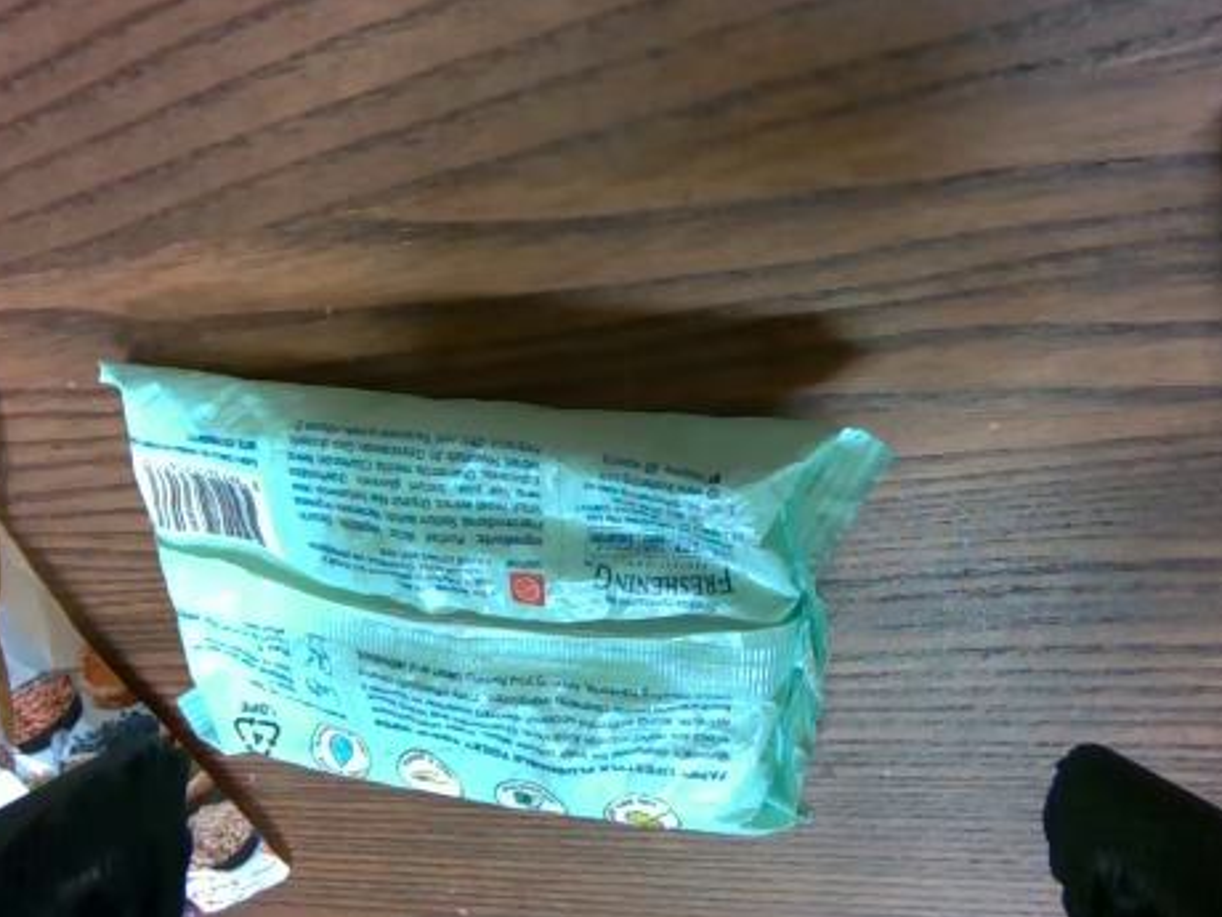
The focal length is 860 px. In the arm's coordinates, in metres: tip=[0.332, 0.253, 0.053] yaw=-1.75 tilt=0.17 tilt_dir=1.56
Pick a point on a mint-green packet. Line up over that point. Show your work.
Mint-green packet: at (500, 596)
Where the gripper would land: (679, 603)
Error right in the image ≈ -0.027 m
Error up in the image ≈ -0.002 m
Image right, in the arm's axes = (cos(yaw), sin(yaw)) = (cos(-1.75), sin(-1.75)) = (-0.178, -0.984)
Image up, in the arm's axes = (-sin(yaw), cos(yaw)) = (0.984, -0.178)
Move = error right * image right + error up * image up = -0.027 * (-0.178, -0.984) + (-0.002) * (0.984, -0.178) = (0.003, 0.027) m
New position = tip + move = (0.332, 0.253) + (0.003, 0.027) = (0.335, 0.280) m
Length of the move = sqrt(0.003^2 + 0.027^2) = 0.027 m
Lined up before the move (within 0.02 m)? 0.027 >= 0.02, so no
